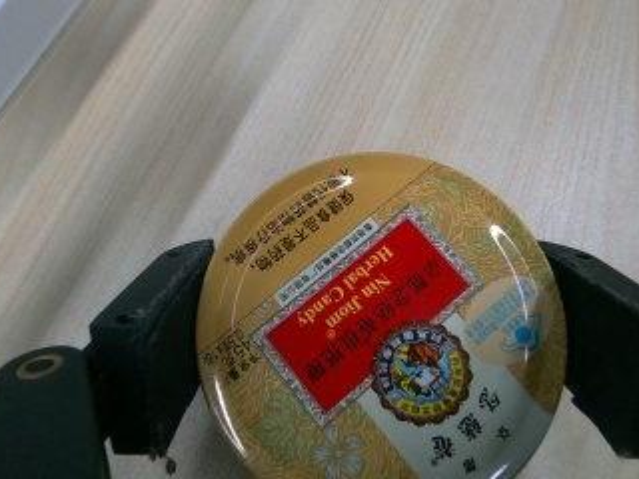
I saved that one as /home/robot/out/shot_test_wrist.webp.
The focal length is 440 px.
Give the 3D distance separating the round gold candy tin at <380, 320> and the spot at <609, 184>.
8.8cm.
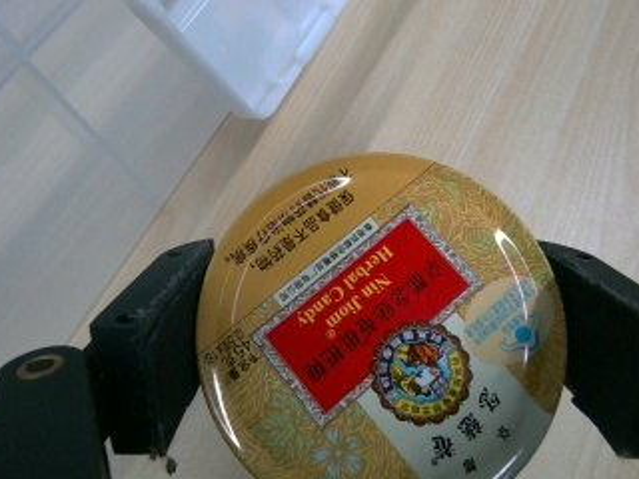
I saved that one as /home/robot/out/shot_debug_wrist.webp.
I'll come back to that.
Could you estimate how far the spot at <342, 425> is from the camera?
7.2cm.
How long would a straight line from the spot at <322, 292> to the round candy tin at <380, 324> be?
1.1cm.
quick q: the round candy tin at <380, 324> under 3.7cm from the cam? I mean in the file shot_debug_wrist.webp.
Nope.
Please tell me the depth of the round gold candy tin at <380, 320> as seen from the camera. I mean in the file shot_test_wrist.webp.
7.3cm.
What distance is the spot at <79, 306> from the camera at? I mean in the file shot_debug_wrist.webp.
16.6cm.
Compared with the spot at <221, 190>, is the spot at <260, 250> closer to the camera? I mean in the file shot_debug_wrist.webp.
Yep.
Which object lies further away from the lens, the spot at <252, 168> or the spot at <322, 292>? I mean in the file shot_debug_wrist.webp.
The spot at <252, 168>.
